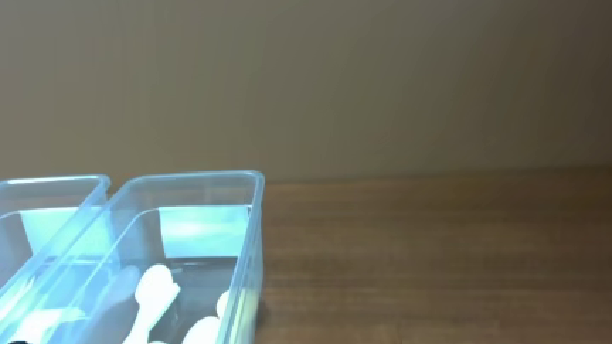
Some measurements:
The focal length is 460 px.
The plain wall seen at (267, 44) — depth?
Approx. 22.3 inches.

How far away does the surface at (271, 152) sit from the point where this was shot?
Approx. 24.6 inches.

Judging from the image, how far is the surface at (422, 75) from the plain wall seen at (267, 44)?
Approx. 7.6 inches.

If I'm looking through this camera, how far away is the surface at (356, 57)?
Approx. 22.6 inches.

